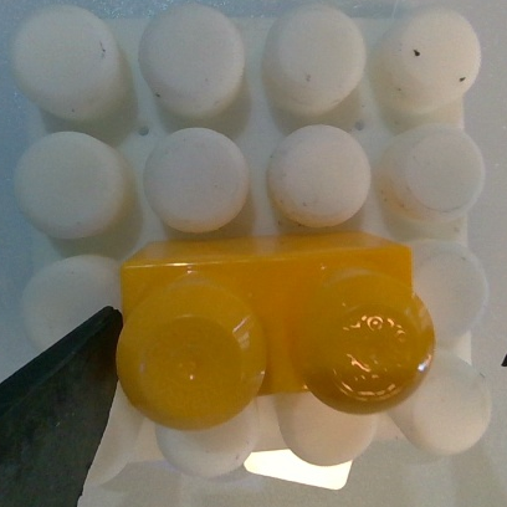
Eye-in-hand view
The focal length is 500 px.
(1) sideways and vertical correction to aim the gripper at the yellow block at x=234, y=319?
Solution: 0.7in to the left / 0.5in up.
